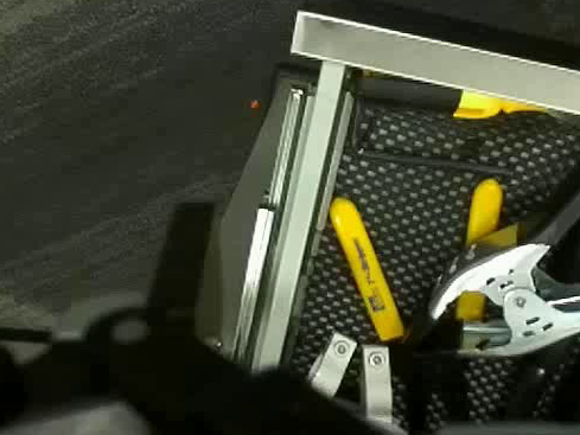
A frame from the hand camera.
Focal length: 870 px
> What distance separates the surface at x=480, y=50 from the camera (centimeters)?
35.4 centimeters, roughly.
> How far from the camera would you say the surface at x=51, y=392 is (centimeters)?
It's roughly 10.4 centimeters from the lens.
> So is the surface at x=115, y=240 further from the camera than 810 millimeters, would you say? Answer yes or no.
yes
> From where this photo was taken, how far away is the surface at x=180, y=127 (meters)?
Depth: 1.354 meters.
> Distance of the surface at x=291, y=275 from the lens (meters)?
0.424 meters or so.
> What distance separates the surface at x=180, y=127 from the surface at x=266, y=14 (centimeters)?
About 22.0 centimeters, straight-line.
